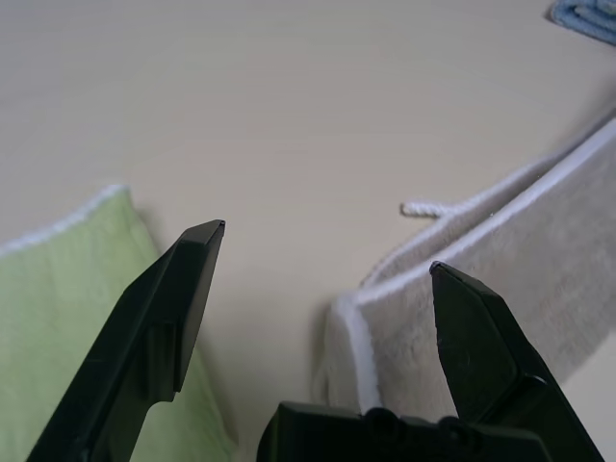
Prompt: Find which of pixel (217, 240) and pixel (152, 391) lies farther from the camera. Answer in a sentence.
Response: My answer is pixel (217, 240).

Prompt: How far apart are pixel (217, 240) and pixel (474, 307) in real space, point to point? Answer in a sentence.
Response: The distance is about 7.3 cm.

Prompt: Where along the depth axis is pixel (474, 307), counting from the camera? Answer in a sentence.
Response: It's about 10.0 cm away.

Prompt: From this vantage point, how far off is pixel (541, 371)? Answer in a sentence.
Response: It's 8.0 cm away.

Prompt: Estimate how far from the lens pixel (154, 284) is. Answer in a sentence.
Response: Its depth is about 8.6 cm.

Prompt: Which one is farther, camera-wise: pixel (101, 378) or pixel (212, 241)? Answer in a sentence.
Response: Pixel (212, 241) is deeper.

